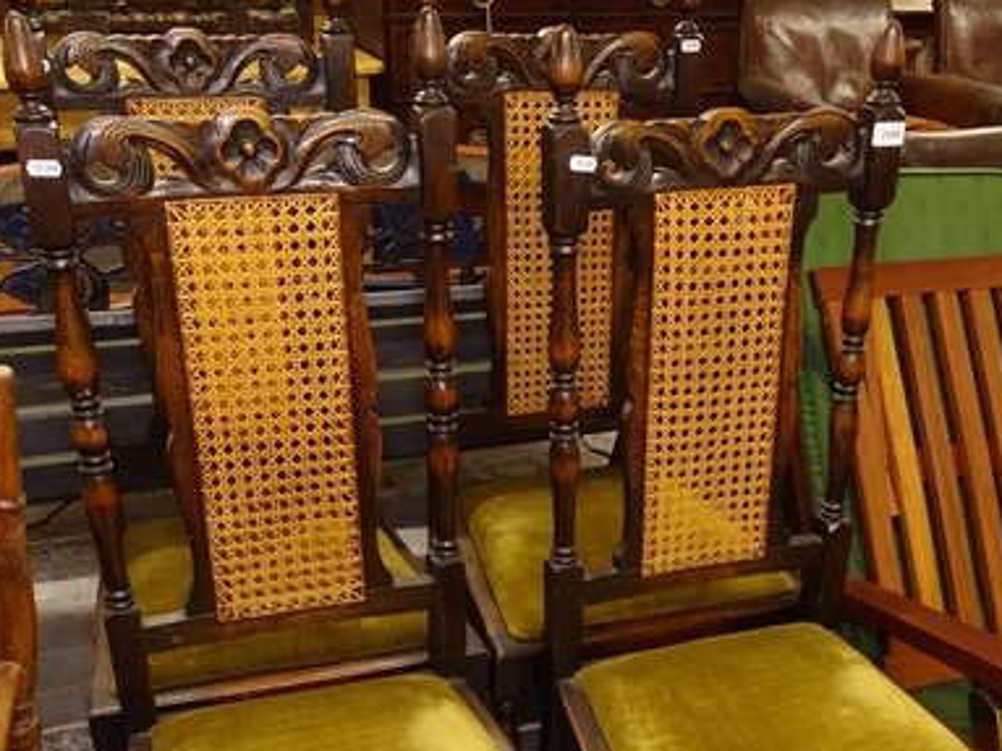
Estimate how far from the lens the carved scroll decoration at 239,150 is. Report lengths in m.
It's roughly 1.81 m from the lens.
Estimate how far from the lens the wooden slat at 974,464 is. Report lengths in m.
It's roughly 2.29 m from the lens.
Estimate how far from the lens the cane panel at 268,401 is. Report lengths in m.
It's roughly 1.91 m from the lens.
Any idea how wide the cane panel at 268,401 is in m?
About 0.16 m across.
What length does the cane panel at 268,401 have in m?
Probably 0.42 m.
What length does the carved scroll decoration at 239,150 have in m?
About 0.33 m, I think.
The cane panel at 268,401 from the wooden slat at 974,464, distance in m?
The distance is about 0.89 m.
